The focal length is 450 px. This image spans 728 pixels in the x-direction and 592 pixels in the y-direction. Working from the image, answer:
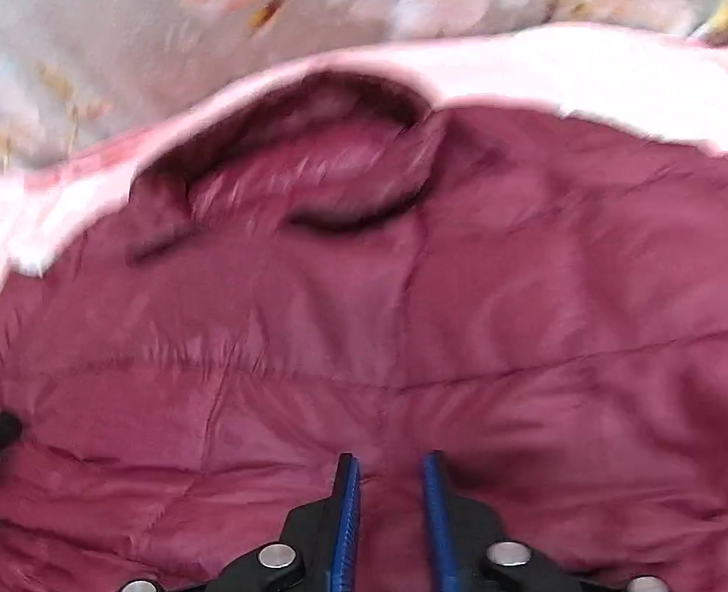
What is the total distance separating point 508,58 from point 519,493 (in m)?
0.397

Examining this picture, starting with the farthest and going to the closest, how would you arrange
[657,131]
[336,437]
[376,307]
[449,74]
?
[449,74]
[657,131]
[376,307]
[336,437]

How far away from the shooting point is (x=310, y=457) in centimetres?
14.8

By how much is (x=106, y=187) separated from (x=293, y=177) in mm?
309

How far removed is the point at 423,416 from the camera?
14.1cm

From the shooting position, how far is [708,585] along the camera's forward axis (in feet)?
0.245

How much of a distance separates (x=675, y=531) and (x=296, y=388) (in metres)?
0.136

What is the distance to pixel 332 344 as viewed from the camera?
170mm

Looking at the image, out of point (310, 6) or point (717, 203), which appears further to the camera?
point (310, 6)

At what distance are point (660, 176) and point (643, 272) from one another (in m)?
0.058

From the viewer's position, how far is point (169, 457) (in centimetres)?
16.3

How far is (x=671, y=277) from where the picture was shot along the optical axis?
5.03 inches

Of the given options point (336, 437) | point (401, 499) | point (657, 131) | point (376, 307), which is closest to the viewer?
point (401, 499)

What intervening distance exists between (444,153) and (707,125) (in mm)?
200

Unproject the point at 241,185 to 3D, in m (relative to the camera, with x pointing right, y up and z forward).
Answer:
(-0.087, 0.080, 0.311)

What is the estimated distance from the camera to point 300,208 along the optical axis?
0.746 feet

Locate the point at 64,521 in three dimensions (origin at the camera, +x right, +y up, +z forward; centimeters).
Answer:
(-13.7, -9.4, 15.3)

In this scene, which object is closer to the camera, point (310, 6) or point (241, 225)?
point (241, 225)

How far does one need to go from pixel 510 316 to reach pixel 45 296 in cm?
37.5

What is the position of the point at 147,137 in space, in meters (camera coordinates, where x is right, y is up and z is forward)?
(-0.274, 0.207, 0.508)

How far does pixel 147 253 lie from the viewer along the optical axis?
27.3 centimetres

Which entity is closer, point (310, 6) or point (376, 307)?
point (376, 307)

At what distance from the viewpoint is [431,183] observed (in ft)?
0.754
